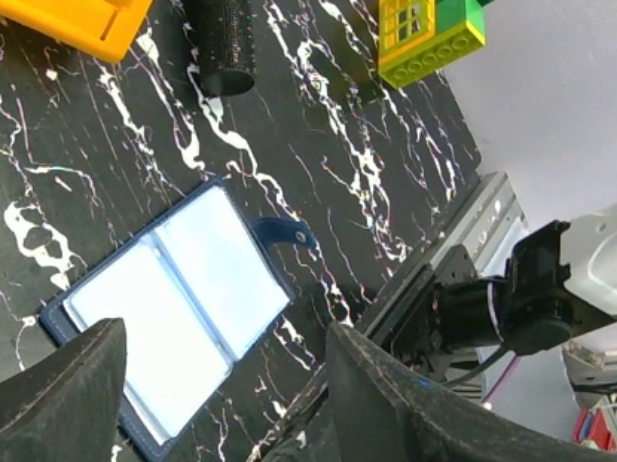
Input: Any idea how far the surface at x=558, y=17 is from the surface at x=48, y=330 in metres?
Output: 0.628 m
Input: Estimate how far from the lens the surface at x=115, y=95 is. Report lengths in metres.
Output: 0.347 m
Input: please estimate depth for the surface at x=277, y=147
Report lengths in metres.
Output: 0.454 m
Input: camera to the surface at x=48, y=330 longer than camera to the surface at x=283, y=254?
Output: no
Input: nearer the camera? the surface at x=558, y=17 or the surface at x=3, y=427
Output: the surface at x=3, y=427
